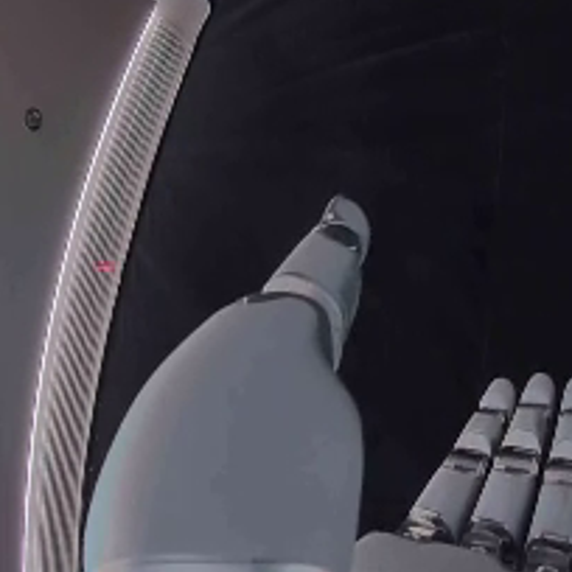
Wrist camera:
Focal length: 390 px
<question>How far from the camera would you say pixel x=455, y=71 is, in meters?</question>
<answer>Pixel x=455, y=71 sits 0.726 meters from the camera.</answer>
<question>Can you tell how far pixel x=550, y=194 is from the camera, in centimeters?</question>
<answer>The camera sees pixel x=550, y=194 at a depth of 52.1 centimeters.</answer>
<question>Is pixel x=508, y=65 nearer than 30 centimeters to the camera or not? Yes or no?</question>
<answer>no</answer>
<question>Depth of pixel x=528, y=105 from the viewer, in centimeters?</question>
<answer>Seen from the camera, pixel x=528, y=105 lies at a depth of 59.6 centimeters.</answer>
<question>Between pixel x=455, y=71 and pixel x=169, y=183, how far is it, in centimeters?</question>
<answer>The segment joining pixel x=169, y=183 and pixel x=455, y=71 has a length of 117.0 centimeters.</answer>
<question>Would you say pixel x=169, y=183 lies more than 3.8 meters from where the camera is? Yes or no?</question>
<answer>no</answer>
